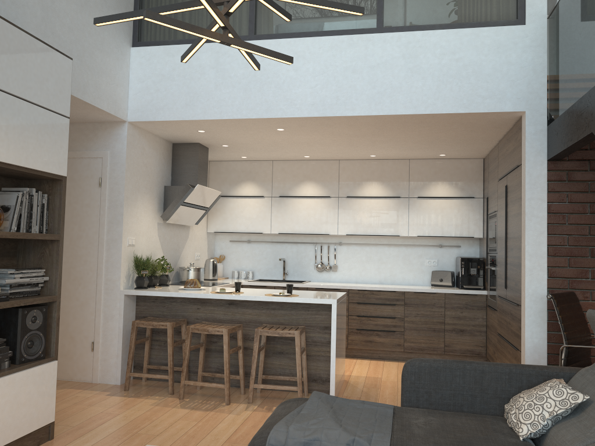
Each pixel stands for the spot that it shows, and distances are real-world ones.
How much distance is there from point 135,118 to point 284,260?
277 cm

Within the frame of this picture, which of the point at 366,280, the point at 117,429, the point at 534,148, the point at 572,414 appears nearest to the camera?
the point at 572,414

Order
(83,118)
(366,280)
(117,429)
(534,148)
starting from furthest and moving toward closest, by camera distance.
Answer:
1. (366,280)
2. (83,118)
3. (534,148)
4. (117,429)

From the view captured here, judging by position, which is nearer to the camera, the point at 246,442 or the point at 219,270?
the point at 246,442

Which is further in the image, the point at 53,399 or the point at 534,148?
the point at 534,148

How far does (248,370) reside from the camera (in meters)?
4.63

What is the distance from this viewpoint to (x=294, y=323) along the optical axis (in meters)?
4.58

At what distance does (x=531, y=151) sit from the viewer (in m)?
4.06

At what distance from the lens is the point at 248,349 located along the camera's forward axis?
4.65m

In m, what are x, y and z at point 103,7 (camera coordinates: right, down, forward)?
(-1.64, -1.83, 4.36)

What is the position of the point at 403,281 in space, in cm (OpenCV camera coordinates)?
(135, 74, 654)

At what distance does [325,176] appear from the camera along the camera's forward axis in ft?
21.3

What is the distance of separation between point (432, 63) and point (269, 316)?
2.59 m

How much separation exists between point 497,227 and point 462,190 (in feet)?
3.37

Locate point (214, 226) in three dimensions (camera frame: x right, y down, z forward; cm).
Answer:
(-109, 4, 674)

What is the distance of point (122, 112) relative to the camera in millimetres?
4675

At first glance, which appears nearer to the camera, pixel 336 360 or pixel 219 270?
pixel 336 360

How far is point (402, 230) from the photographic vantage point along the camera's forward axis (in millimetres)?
6262

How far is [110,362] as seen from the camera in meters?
4.66

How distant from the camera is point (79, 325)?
474 centimetres

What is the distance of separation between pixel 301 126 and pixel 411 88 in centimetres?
107

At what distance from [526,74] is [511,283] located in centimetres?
176

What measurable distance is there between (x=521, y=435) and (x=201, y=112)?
11.6ft
